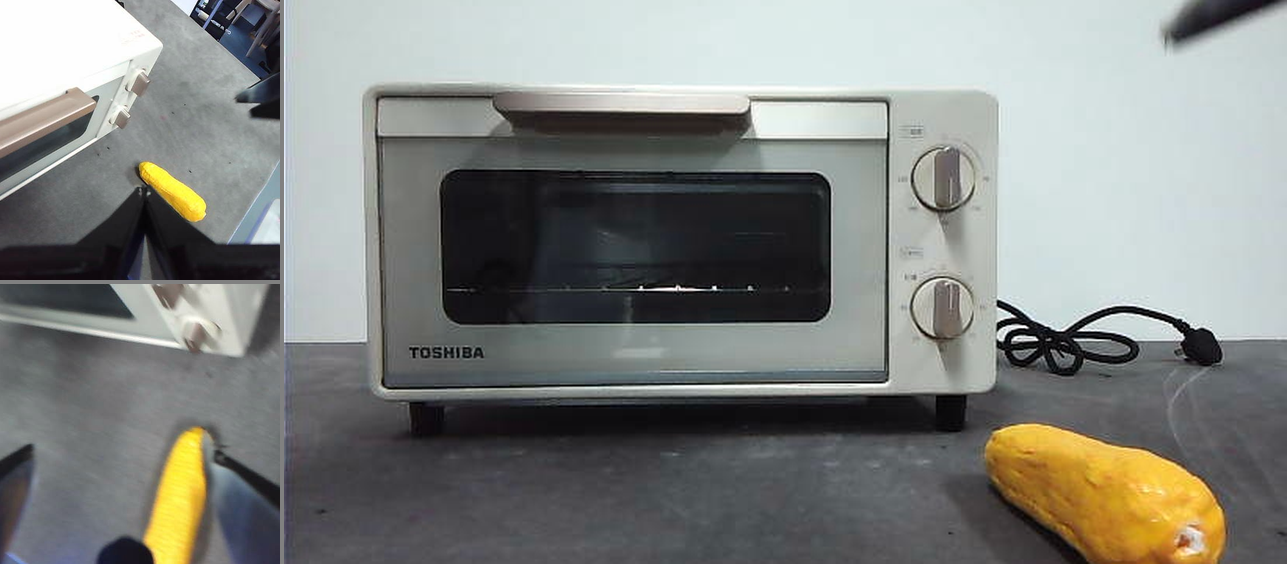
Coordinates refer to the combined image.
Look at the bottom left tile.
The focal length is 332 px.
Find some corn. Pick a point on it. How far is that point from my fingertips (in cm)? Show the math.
Where the fingertips would meet: at (120, 453), depth ≈ 13.4 cm
Corn: at (177, 500), depth ≈ 28.7 cm
Ahead = object depth − fingertip depth = 28.7 − 13.4 = 15.3 cm
Right of the fingertips ≈ 4.9 cm
Down from the fingertips ≈ 7.1 cm
Distance = √(ahead² + right² + down²) = √(15.3² + 4.9² + 7.1²) = 17.6 cm
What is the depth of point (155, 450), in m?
0.34
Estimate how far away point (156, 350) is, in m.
0.39
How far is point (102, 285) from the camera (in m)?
0.28
